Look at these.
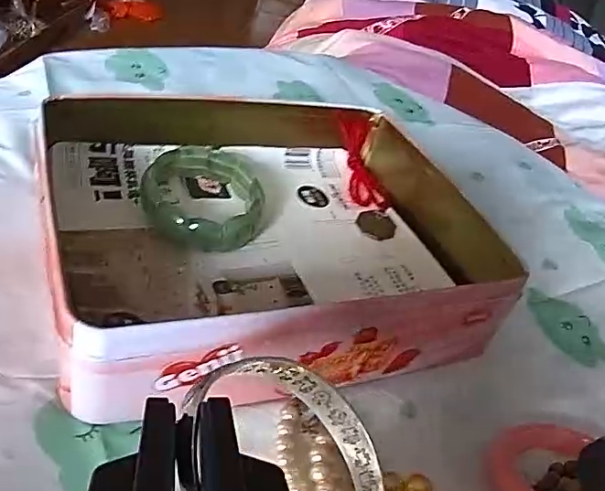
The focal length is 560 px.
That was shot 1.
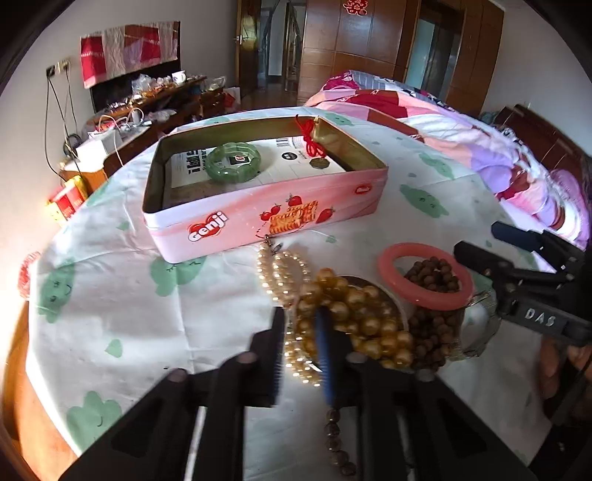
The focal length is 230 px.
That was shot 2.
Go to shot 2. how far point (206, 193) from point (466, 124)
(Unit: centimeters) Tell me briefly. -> I get 107.0 cm.
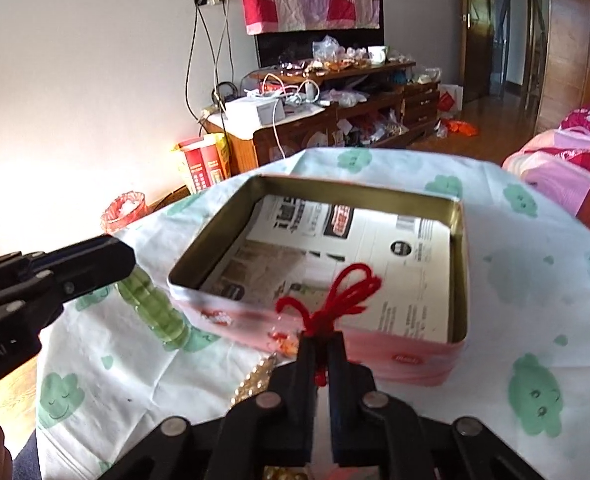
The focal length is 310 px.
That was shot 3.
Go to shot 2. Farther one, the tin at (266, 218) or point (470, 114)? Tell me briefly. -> The more distant is point (470, 114).
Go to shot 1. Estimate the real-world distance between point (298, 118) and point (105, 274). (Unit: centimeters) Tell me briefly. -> Approximately 14.4 cm.
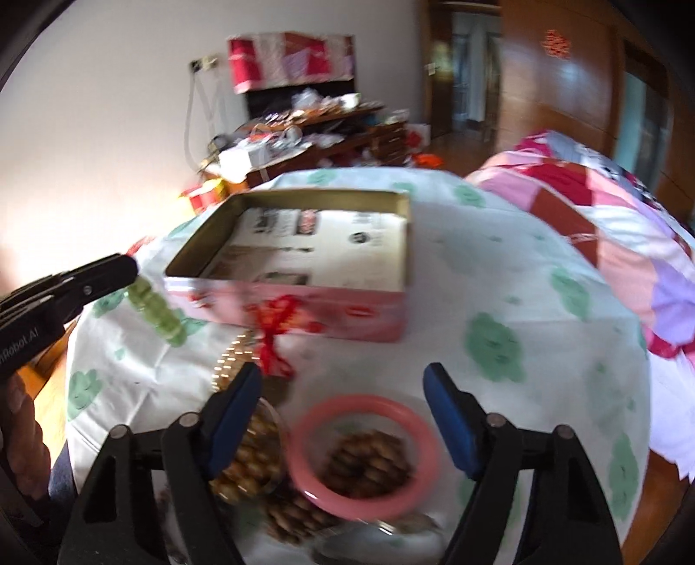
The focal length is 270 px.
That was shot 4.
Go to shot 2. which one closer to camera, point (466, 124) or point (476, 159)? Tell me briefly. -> It looks like point (476, 159) is nearer.
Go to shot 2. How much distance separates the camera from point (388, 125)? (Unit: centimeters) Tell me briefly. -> Approximately 51.6 cm.
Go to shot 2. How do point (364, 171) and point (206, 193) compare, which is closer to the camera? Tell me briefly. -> point (364, 171)
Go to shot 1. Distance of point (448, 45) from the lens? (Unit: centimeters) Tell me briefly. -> I'd say 87.7 cm.
